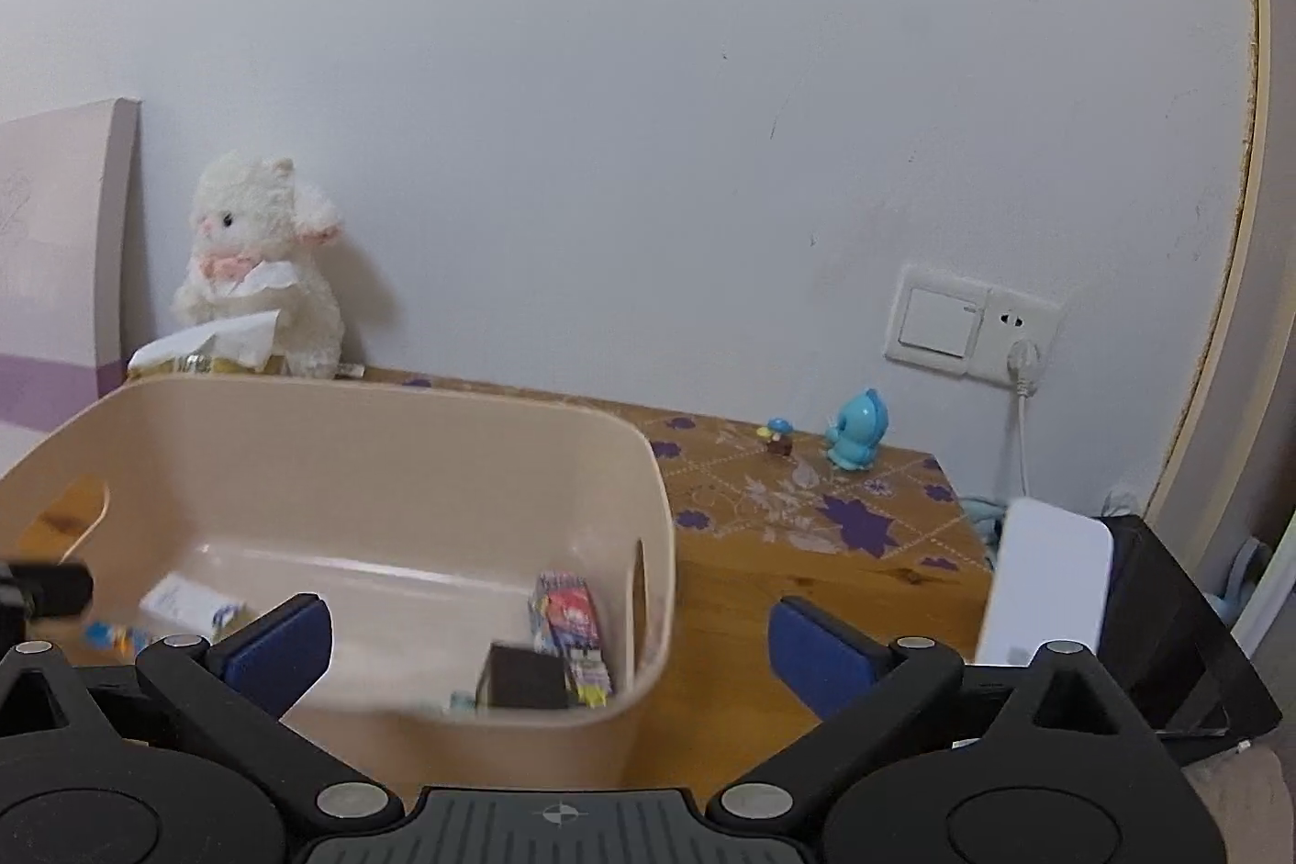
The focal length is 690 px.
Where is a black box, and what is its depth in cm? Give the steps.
Position in the image: (525, 678)
Endpoints: (481, 675), (565, 677)
Span in pixels = sqrt((565 - 481)**2 + (677 - 675)**2) = 84 px
True span ~ 3.4 cm
Depth = focal length * true span / span in pixels = 690 * 3.4 / 84 = 27.9 cm
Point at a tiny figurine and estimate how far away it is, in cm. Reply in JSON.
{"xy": [777, 439], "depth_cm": 56.5}
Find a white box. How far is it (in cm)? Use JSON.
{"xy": [1046, 589], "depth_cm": 25.7}
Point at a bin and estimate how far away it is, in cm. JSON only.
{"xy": [381, 414], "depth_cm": 34.4}
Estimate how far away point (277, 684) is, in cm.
10.1
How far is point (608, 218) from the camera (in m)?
0.551
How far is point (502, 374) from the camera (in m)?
0.634
